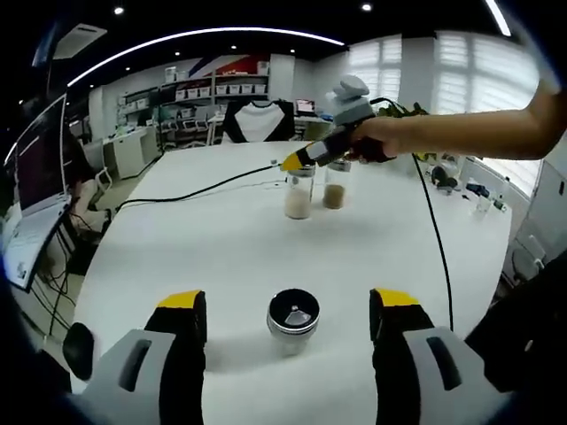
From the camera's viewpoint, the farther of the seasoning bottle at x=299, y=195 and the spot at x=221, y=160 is the spot at x=221, y=160.
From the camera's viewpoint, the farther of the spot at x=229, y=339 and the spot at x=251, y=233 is the spot at x=251, y=233.
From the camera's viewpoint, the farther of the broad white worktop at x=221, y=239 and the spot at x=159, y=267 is the broad white worktop at x=221, y=239.
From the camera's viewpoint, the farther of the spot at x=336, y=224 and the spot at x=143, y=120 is the spot at x=143, y=120.
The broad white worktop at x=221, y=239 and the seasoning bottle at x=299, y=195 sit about 17.4 cm from each other.
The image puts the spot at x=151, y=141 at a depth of 276.6 cm.
